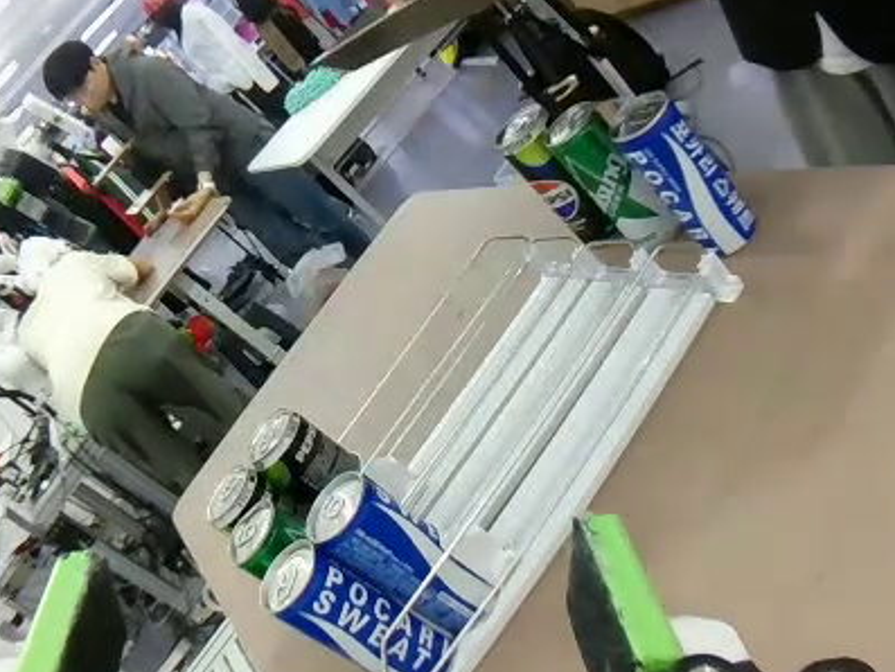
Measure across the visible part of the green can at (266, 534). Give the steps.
Real span ≈ 5.1 cm
Endpoints: (237, 564), (288, 513)
Span in pixels = √((288 − 237)² + (564 − 513)²) = 72 px
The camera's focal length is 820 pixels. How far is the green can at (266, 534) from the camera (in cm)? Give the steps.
Depth = focal length × real span / span in pixels = 820 × 5.1 / 72 = 58.1 cm
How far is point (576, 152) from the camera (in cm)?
62.3
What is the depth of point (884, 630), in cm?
32.2
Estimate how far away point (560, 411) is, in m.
0.615
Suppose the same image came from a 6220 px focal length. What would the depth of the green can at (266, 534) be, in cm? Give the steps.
Depth = focal length × real span / span in pixels = 6220 × 5.1 / 72 = 440.6 cm
